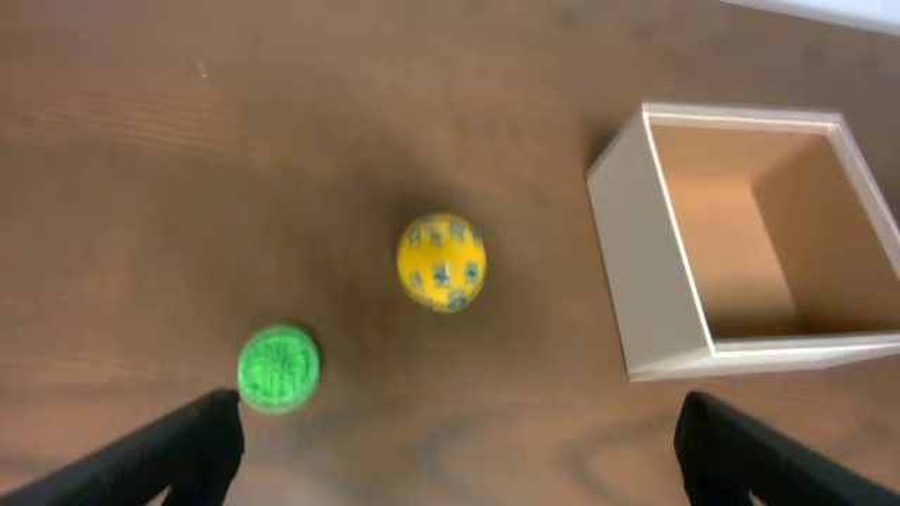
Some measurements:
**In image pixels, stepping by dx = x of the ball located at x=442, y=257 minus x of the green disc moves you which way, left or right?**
right

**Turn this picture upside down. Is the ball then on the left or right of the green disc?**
left

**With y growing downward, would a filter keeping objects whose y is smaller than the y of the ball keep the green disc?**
no

